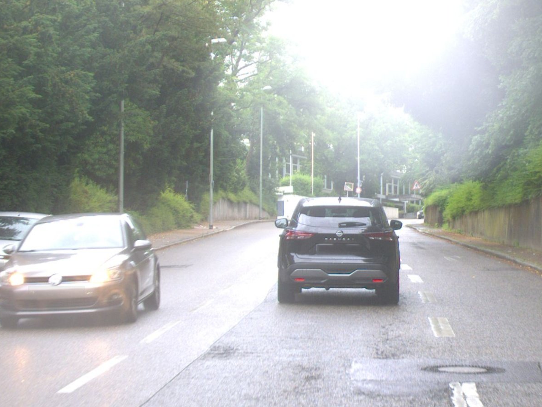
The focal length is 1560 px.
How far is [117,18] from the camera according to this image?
156ft

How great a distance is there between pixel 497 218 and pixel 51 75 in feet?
96.7

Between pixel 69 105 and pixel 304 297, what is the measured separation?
772 inches

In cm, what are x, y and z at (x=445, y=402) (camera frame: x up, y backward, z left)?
(-152, -1204, -135)

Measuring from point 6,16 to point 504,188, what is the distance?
2535 cm

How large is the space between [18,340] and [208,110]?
5855 centimetres

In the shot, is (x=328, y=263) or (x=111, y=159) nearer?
(x=328, y=263)

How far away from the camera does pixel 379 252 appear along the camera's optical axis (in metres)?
22.4

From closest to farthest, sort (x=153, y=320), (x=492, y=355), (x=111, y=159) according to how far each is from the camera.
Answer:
(x=492, y=355)
(x=153, y=320)
(x=111, y=159)

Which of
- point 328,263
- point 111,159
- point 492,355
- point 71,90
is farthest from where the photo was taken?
point 111,159

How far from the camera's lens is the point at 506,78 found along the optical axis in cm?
5469

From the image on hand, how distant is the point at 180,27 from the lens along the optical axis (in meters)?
60.4

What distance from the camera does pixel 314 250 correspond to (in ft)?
73.6

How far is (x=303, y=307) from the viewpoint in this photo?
2247 cm

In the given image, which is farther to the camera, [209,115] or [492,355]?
[209,115]

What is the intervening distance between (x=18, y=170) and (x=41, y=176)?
208 cm

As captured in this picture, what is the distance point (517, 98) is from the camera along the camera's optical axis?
53.3 meters

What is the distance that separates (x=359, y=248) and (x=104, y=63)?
25.6 m

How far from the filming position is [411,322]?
19.6 metres

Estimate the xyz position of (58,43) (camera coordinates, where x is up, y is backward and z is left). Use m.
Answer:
(3.79, -37.71, 5.08)

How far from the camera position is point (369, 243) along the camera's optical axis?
73.3 ft

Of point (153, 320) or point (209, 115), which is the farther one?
point (209, 115)

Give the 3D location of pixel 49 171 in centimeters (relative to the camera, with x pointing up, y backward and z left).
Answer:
(83, -4153, 585)
